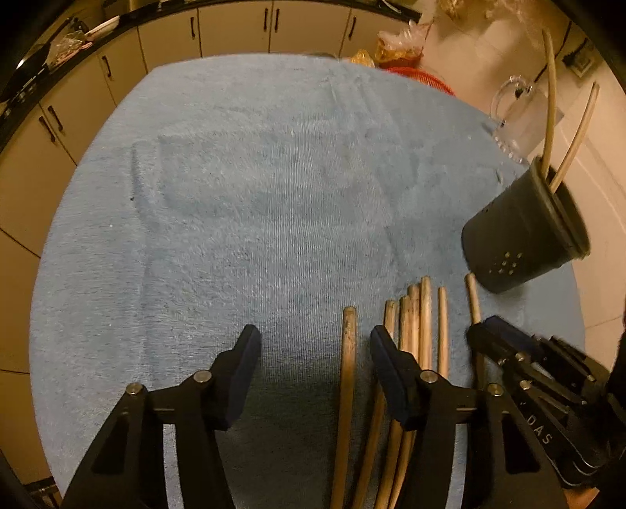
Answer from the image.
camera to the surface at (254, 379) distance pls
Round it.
5 in
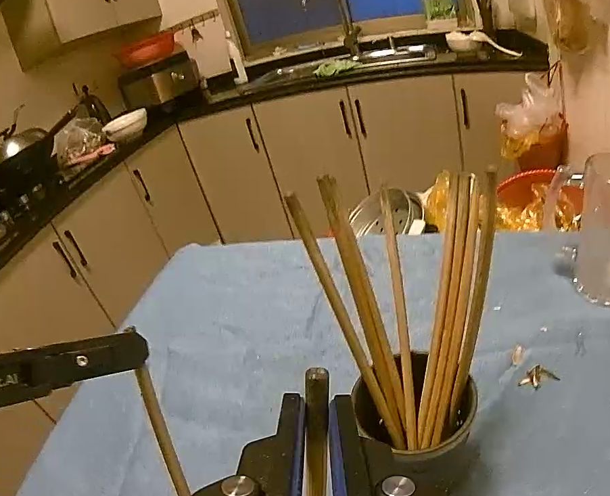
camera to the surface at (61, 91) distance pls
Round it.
63 in
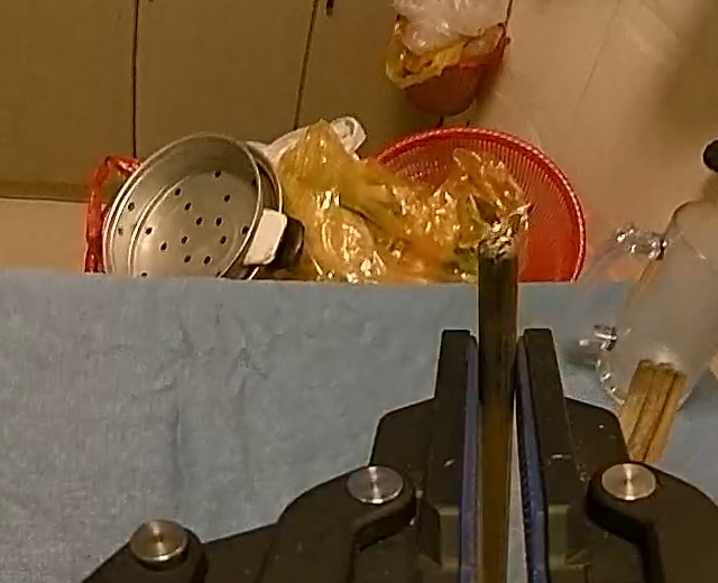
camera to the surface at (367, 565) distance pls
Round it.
3 in
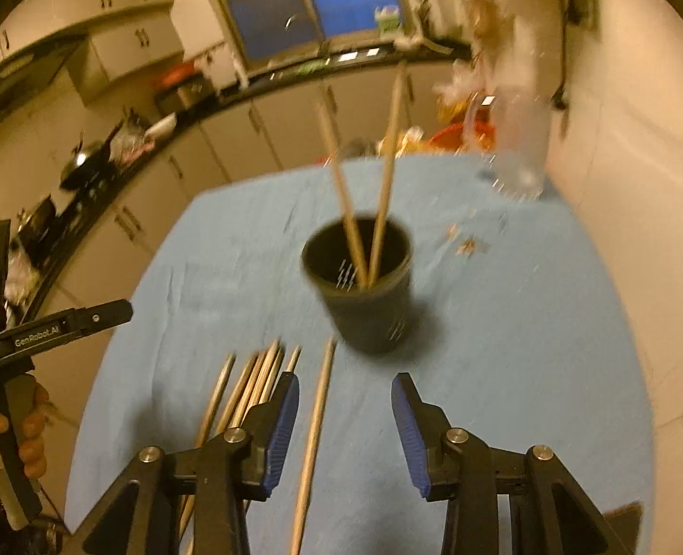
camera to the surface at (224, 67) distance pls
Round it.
59 in
